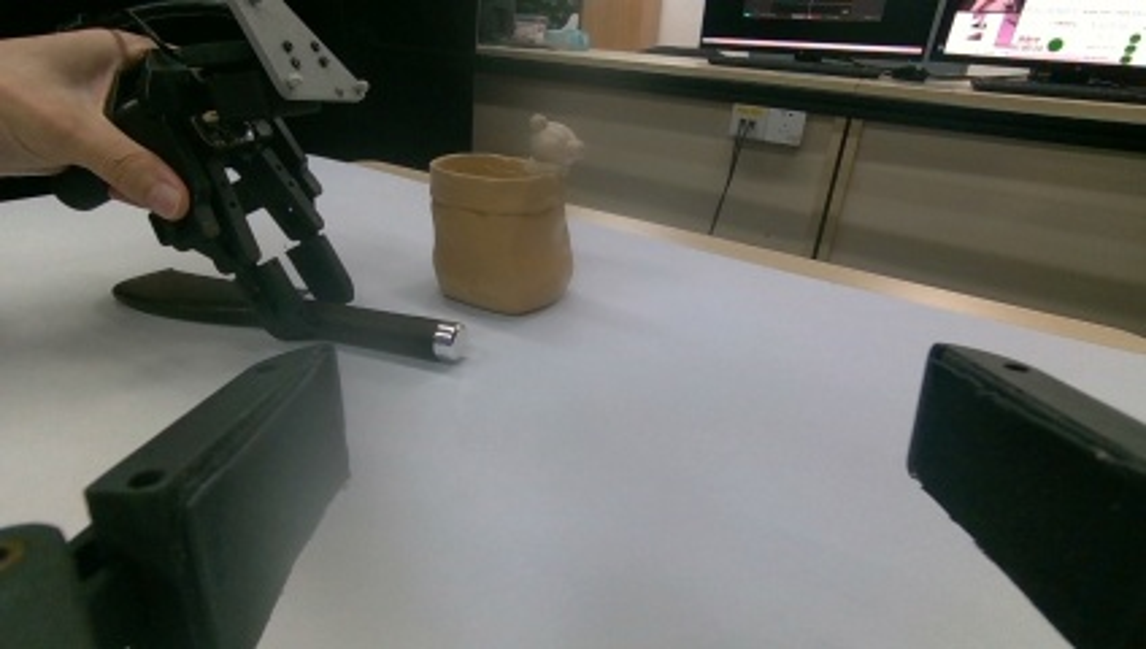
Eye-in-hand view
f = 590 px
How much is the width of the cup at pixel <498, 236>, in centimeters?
7.8 centimeters
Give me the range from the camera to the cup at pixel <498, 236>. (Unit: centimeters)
31.8 centimeters
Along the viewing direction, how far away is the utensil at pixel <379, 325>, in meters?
0.288 meters
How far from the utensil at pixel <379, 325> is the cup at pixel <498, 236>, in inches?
3.1 inches
